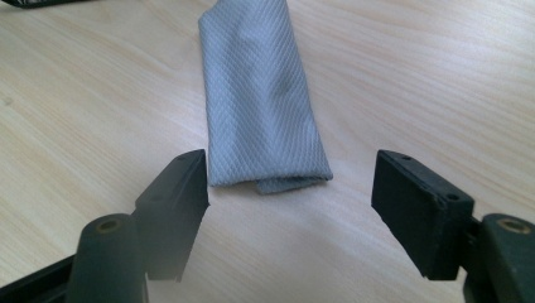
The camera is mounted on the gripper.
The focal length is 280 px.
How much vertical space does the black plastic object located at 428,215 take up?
about 7.6 cm
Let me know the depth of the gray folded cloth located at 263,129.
about 14.8 cm
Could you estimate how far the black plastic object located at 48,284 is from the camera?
about 7.0 cm
